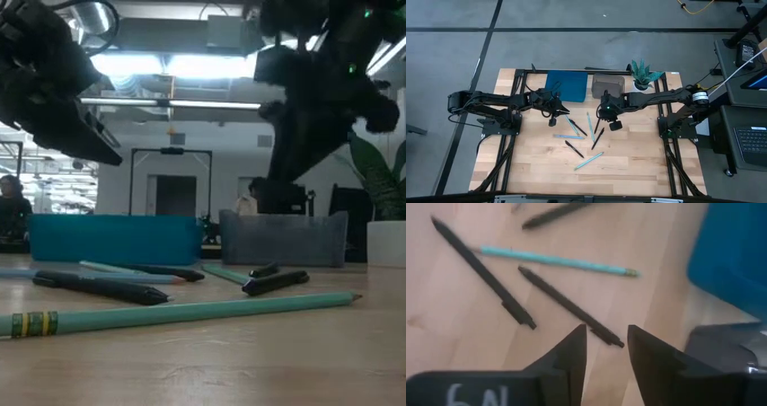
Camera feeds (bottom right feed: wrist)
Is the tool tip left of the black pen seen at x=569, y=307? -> no
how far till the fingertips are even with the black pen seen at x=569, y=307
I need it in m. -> Ignoring sideways offset, the black pen seen at x=569, y=307 is ahead of the fingertips along the gripper's pointing direction by 0.088 metres.
